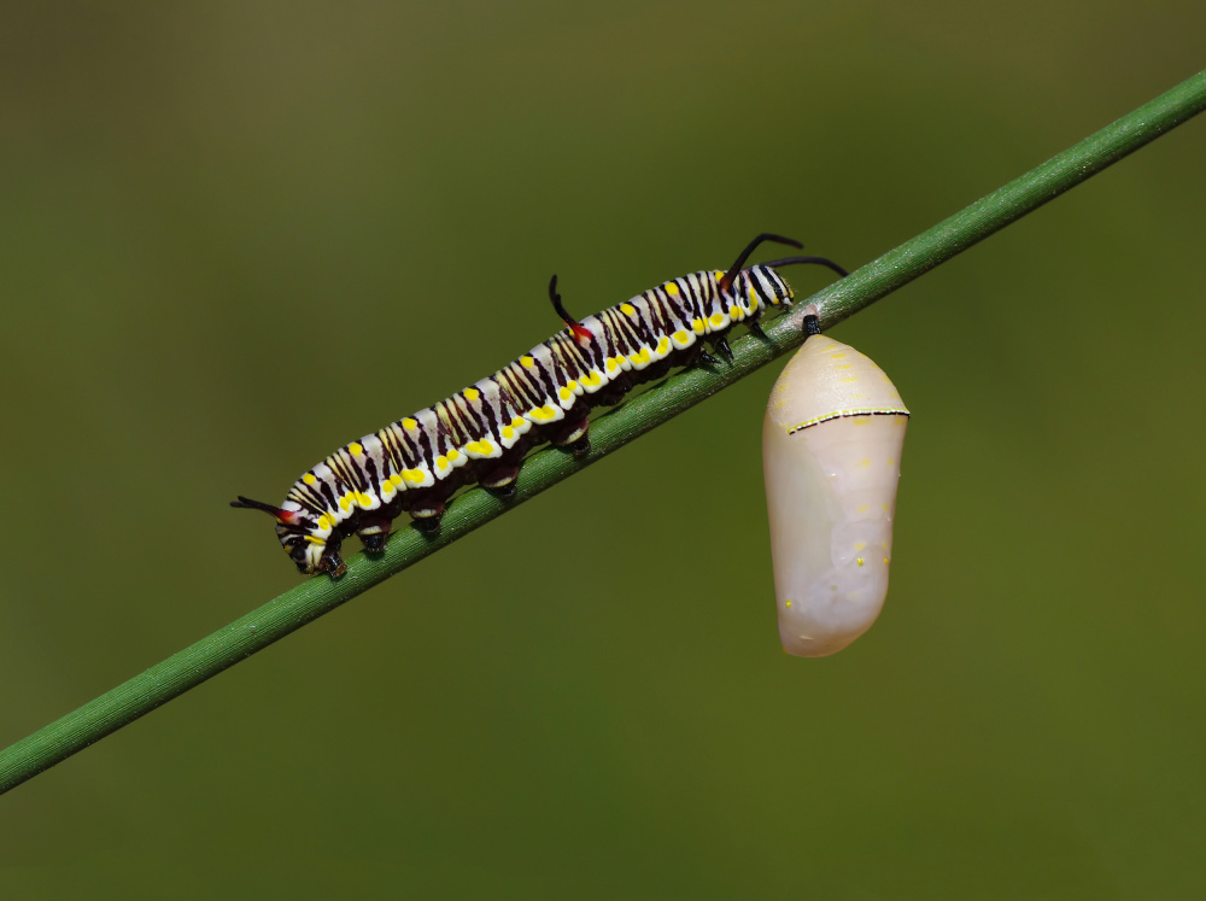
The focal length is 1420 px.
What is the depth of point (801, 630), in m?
0.087
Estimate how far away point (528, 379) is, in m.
0.099
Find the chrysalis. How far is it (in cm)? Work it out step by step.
Location: (830, 491)
Edge pixels: (815, 310), (825, 655)
Size in pixels = √((825 − 815)² + (655 − 310)²) = 345 px
Physical size ≈ 2.1 cm
Depth = focal length × physical size ÷ size in pixels = 1420 × 2.1 ÷ 345 = 8.6 cm
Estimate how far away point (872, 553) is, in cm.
8.6
